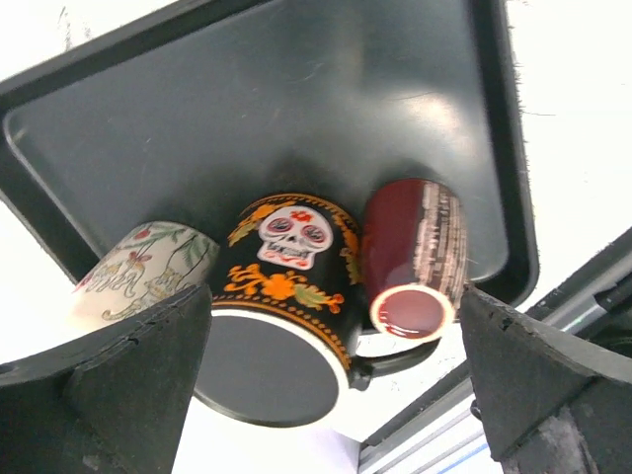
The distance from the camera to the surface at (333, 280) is 235 mm.
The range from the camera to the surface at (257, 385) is 232 mm.
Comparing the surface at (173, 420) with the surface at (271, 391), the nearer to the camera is the surface at (173, 420).
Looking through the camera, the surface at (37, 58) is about 271 mm away.
